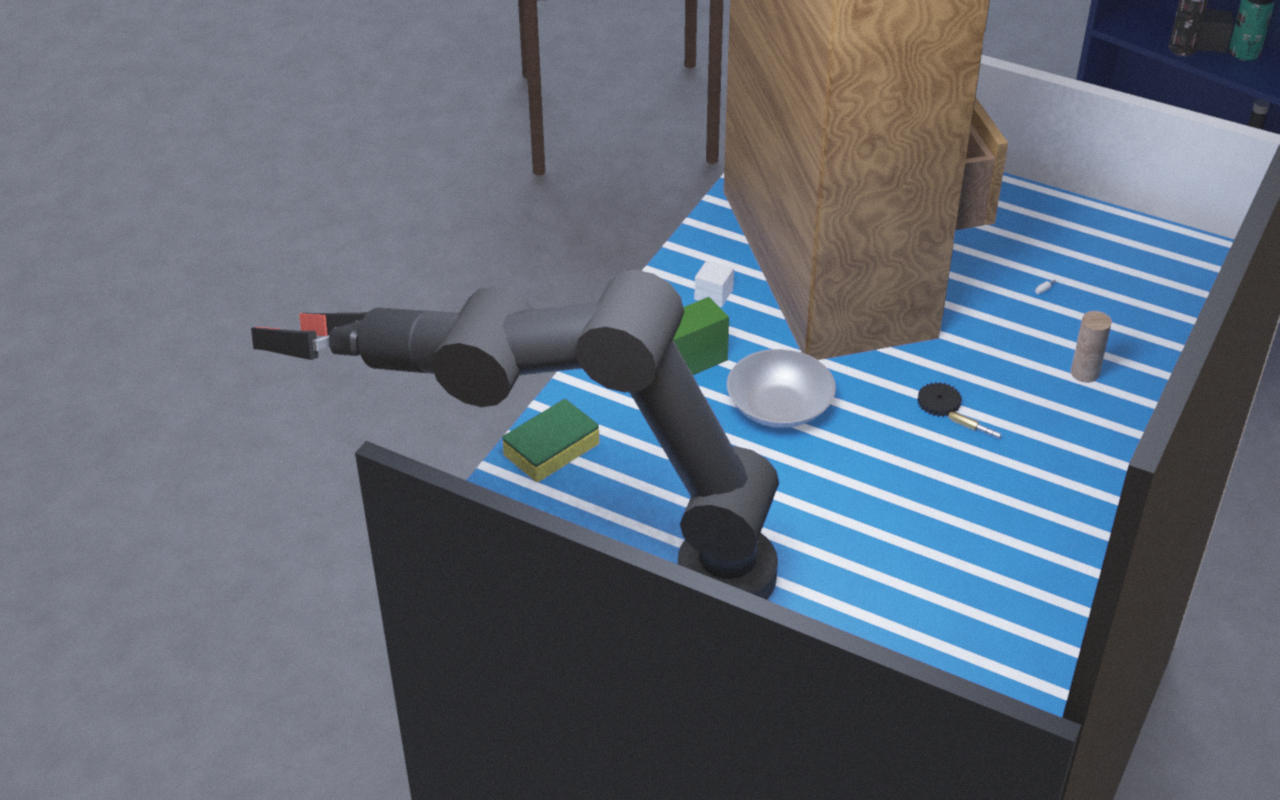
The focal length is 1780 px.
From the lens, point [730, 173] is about 2.37 m away.
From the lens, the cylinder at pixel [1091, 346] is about 2.10 m away.
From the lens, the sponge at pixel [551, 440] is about 2.03 m away.
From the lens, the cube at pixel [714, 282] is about 2.22 m away.
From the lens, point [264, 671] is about 2.89 m away.
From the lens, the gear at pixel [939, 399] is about 2.11 m away.
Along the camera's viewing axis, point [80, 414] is 3.33 m out.
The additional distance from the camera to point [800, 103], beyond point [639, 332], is 0.34 m.
